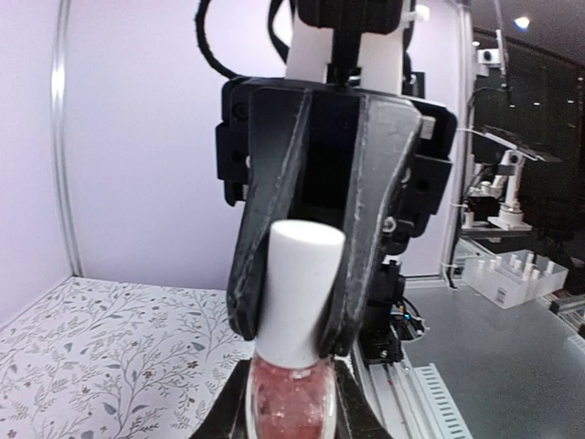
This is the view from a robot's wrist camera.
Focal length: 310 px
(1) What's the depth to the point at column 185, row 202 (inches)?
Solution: 27.7
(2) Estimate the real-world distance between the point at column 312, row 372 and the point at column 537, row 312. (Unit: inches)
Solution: 29.6
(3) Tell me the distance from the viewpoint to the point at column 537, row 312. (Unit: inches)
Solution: 20.9
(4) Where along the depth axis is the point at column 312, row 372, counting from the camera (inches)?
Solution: 2.6
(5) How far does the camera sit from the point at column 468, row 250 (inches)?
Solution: 37.2
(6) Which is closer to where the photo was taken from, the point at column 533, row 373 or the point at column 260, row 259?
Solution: point at column 260, row 259
